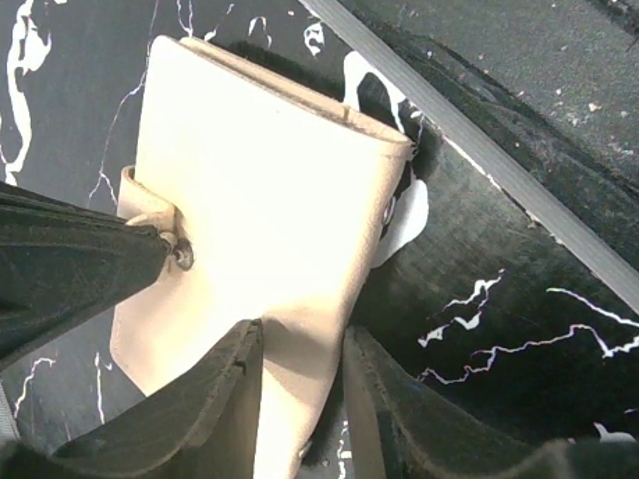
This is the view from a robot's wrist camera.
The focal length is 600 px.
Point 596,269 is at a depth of 11.4 centimetres.
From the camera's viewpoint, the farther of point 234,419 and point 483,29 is point 483,29.
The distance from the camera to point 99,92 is 19.7 centimetres.
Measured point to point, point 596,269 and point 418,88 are 5.5 centimetres apart.
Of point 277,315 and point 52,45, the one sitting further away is point 52,45.
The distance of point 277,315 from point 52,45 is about 13.3 centimetres.
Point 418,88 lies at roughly 13.7 centimetres from the camera.
